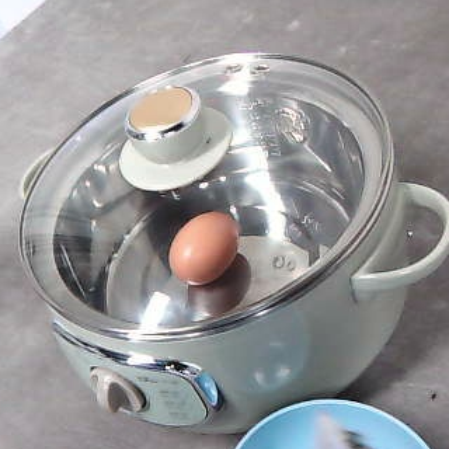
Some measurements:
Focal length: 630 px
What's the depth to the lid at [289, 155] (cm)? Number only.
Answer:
44.9
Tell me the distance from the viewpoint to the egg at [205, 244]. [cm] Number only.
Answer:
43.4
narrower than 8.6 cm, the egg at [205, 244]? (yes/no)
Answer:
Yes
